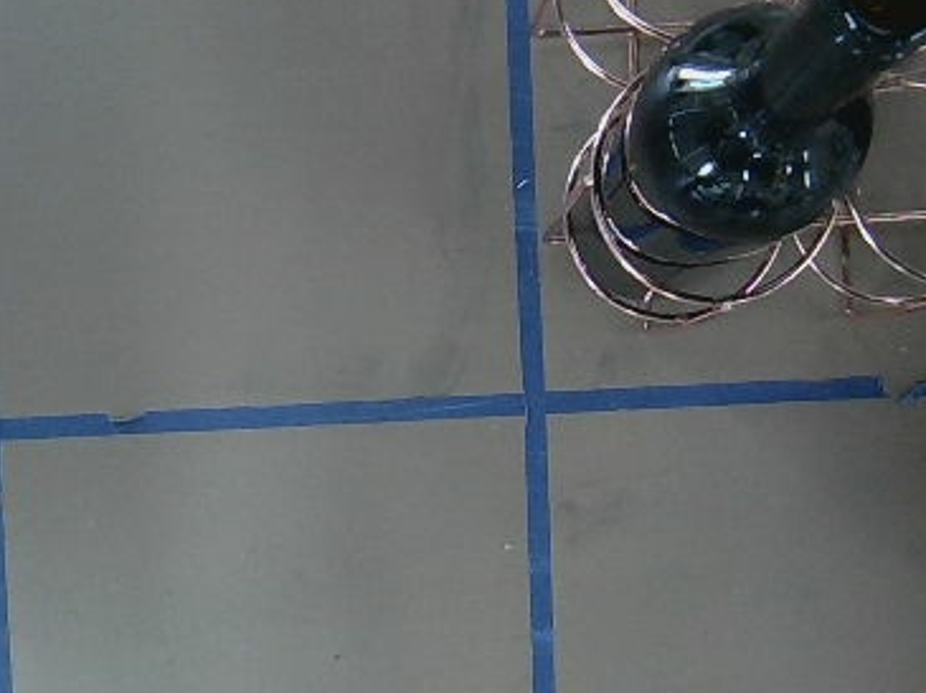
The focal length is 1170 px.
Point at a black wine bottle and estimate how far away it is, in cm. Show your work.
Position in the image: (744, 135)
Endpoints: (733, 9), (831, 202)
Apparent size = sqrt((831 - 733)^2 + (202 - 9)^2) = 216 px
Real size ≈ 6.4 cm
Distance = focal length * real size / apparent size = 1170 * 6.4 / 216 = 34.7 cm
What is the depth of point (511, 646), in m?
0.527
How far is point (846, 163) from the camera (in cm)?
35.0
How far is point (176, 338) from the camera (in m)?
0.522
